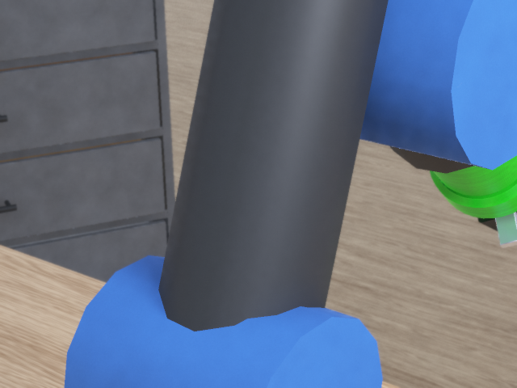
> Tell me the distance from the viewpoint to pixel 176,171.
It's about 343.5cm away.
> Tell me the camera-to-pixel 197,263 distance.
Approximately 57.3cm.
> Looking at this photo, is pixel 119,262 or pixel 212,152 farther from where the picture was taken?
Looks like pixel 119,262.
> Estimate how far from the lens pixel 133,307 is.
Maybe 59.5cm.
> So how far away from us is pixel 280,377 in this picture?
54.5cm from the camera.
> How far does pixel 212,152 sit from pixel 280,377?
Approximately 10.4cm.
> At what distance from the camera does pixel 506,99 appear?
I'd estimate 61.0cm.
